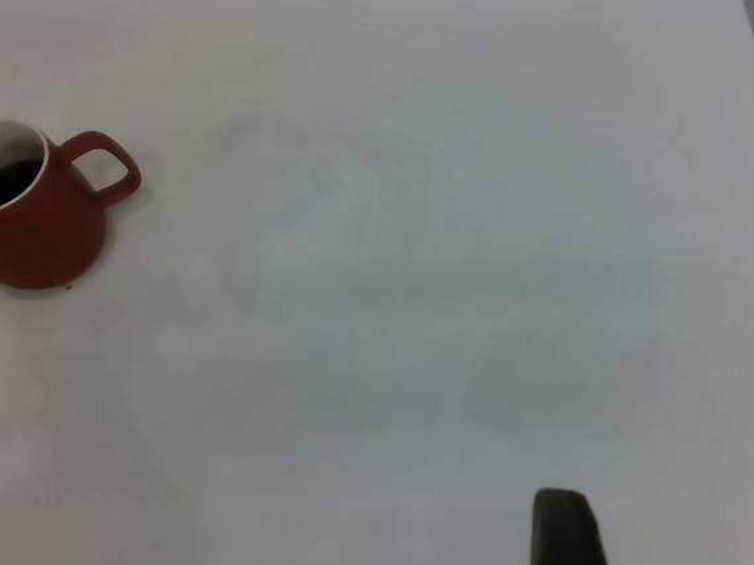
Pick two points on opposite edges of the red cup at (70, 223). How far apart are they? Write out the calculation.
Actual span ≈ 9.8 cm
Edges: (70, 139), (70, 281)
Span in pixels = 281 - 139 = 142 px
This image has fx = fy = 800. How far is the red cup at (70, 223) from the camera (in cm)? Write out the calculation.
Depth = focal length · actual span / span in pixels = 800 · 9.8 / 142 = 55.2 cm
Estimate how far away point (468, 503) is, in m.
0.49
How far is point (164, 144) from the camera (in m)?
0.64
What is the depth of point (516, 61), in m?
0.67
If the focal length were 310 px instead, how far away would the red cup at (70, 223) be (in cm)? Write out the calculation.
Depth = focal length · actual span / span in pixels = 310 · 9.8 / 142 = 21.4 cm
